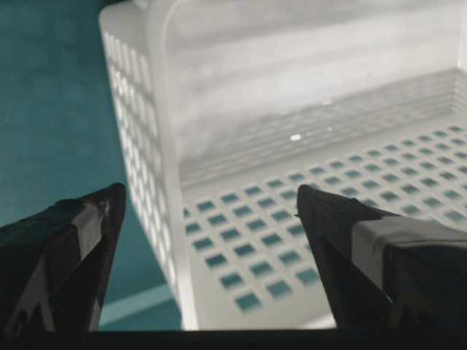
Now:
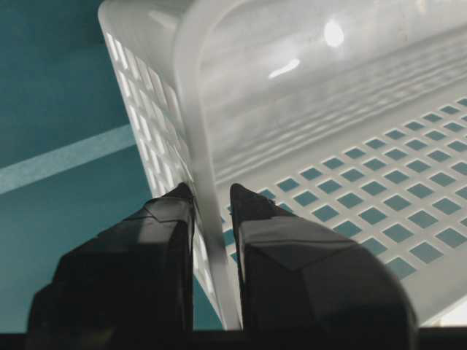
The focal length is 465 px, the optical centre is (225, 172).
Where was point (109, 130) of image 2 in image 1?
[153, 287]
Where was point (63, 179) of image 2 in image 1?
[115, 323]
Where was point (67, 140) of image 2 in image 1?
[122, 295]
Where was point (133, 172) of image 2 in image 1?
[167, 317]
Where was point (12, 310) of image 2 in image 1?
out of view
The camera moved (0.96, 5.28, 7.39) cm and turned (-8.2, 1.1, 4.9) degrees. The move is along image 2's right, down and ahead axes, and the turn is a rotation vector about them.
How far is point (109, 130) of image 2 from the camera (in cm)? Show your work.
Match in image 1: (153, 287)
Lens distortion: small
Corrected for the turn = (153, 287) rotated by (8.2, -1.1, -4.9) degrees = (153, 225)
Disparity in y = 225 - 130 = 95 px
Pixels from centre = 225 - 172 = 53 px
Depth = (focal length × move down - pixels from centre × move ahead) / disparity = (465 × 5.28 - 53 × 7.39) / 95 = (2455.2 - 391.67) / 95 = 2063.53 / 95 = 21.7 cm
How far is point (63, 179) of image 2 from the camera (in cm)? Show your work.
Match in image 1: (115, 323)
Lens distortion: small
Corrected for the turn = (115, 323) rotated by (8.2, -1.1, -4.9) degrees = (120, 262)
Disparity in y = 262 - 179 = 83 px
Pixels from centre = 262 - 172 = 90 px
Depth = (focal length × move down - pixels from centre × move ahead) / disparity = (465 × 5.28 - 90 × 7.39) / 83 = (2455.2 - 665.1) / 83 = 1790.1 / 83 = 21.6 cm
